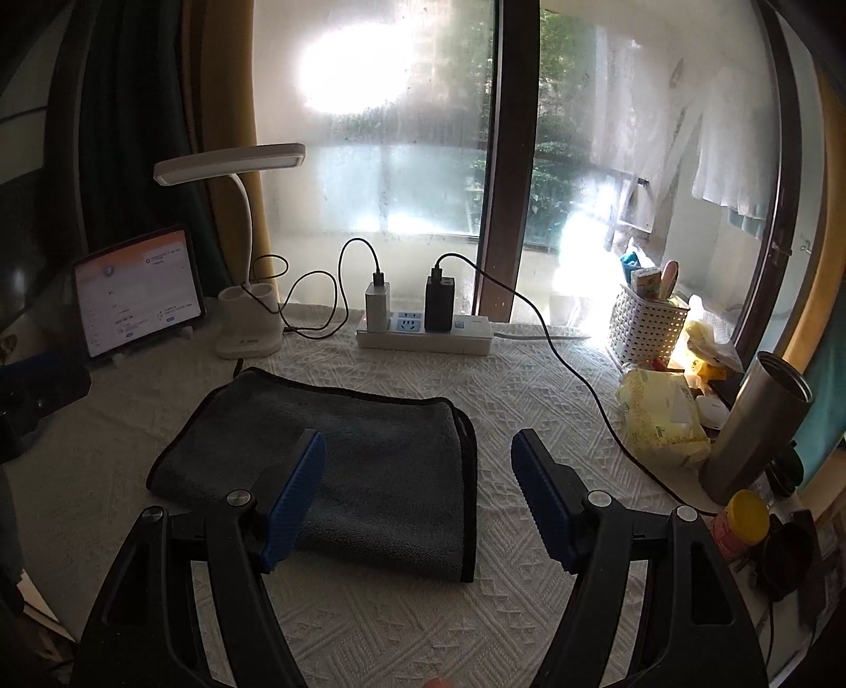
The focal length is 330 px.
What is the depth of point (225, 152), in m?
0.21
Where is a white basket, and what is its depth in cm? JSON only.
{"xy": [644, 328], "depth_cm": 37.5}
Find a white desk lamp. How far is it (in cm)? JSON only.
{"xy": [251, 333], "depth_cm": 43.6}
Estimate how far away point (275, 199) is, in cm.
56.2
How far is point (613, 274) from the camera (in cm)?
57.9
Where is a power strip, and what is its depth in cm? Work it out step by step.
Pixel: (471, 335)
Opposite edges: (356, 327), (492, 336)
Span in the image = sqrt((492 - 356)^2 + (336 - 327)^2) = 136 px
Real span ≈ 18.9 cm
Distance = focal length * real span / span in the image = 330 * 18.9 / 136 = 45.9 cm
